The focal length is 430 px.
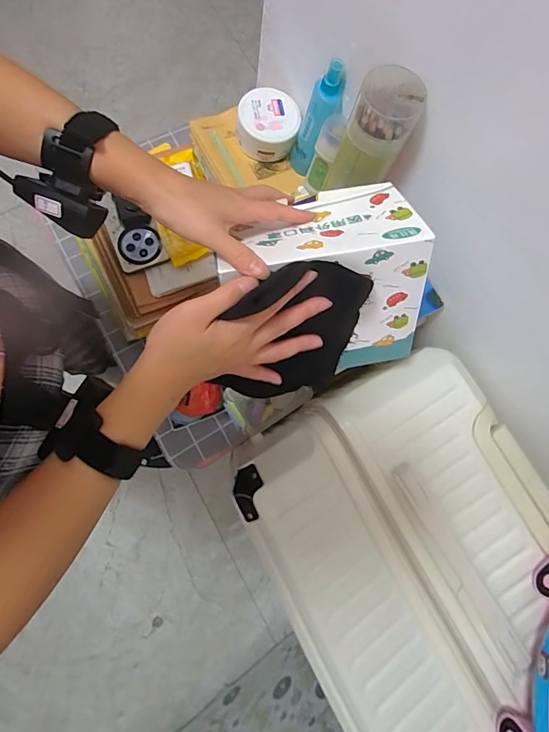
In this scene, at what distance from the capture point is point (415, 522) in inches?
19.69

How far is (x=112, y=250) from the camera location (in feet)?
2.200

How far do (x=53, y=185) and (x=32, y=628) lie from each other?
3.948 ft

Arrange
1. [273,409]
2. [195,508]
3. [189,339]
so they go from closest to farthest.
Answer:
[189,339]
[273,409]
[195,508]

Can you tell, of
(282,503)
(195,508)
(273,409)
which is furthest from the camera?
(195,508)

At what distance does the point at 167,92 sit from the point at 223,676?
1.685m

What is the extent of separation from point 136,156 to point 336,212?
18.8cm

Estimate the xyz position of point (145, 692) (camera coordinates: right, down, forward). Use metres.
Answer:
(-0.293, 0.717, 1.199)

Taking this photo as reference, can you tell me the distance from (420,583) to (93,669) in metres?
0.995

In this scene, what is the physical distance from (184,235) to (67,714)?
4.187ft

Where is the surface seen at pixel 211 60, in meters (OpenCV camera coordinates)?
(-0.227, -1.129, 1.371)

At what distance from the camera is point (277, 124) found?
573mm

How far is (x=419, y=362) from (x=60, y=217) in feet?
1.350

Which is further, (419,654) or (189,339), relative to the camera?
(419,654)

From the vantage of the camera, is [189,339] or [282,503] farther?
[282,503]

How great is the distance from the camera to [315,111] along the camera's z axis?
19.69 inches

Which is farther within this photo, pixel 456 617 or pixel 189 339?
pixel 456 617

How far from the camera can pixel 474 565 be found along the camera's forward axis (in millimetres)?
501

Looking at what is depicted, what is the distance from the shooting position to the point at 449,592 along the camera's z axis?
50.1 centimetres

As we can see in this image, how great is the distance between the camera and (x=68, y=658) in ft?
3.895

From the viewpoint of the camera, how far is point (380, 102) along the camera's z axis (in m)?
0.365

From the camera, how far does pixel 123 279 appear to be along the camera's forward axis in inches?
26.57

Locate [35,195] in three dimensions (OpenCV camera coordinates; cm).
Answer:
(-19.4, -14.5, 33.5)
